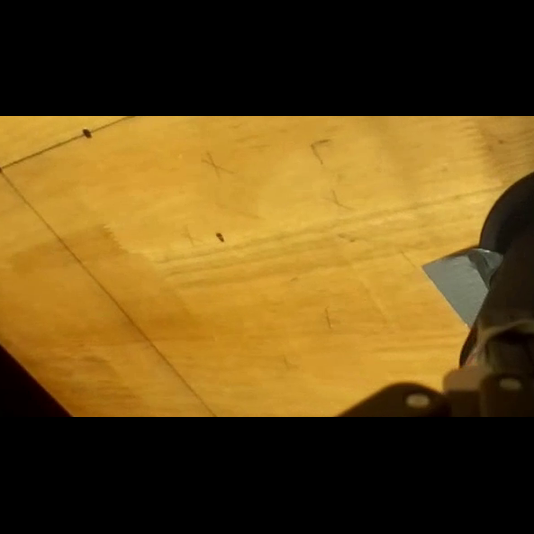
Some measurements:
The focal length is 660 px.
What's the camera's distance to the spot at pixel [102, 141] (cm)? 37.4
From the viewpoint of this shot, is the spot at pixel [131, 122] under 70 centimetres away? yes
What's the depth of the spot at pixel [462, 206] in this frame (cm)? 27.0
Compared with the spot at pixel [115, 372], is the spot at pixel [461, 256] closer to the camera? yes
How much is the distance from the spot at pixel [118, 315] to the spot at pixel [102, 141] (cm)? 17.7
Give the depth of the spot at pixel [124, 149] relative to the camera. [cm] 36.9
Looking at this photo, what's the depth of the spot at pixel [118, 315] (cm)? 51.7
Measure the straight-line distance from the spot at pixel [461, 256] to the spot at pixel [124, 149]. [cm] 18.9
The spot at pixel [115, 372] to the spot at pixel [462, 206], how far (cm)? 40.4
